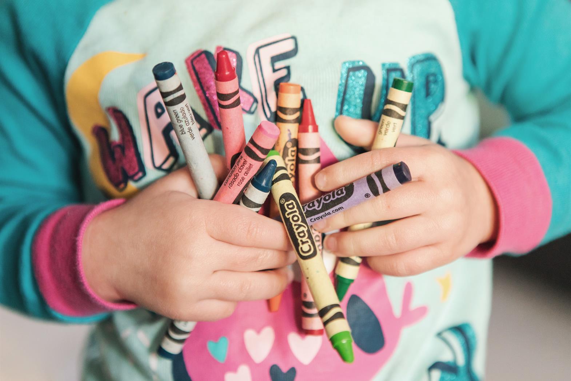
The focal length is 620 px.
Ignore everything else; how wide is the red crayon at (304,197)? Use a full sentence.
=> The estimated width of the red crayon at (304,197) is 8 millimetres.
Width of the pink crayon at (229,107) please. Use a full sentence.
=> The breadth of the pink crayon at (229,107) is about 8 millimetres.
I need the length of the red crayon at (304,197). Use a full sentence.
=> Measured end to end, the red crayon at (304,197) is approximately 92 millimetres.
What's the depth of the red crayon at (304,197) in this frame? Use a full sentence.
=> Looking through the camera, the red crayon at (304,197) is about 246 millimetres away.
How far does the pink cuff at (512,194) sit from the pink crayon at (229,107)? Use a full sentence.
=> The distance from the pink crayon at (229,107) to the pink cuff at (512,194) is 136 millimetres.
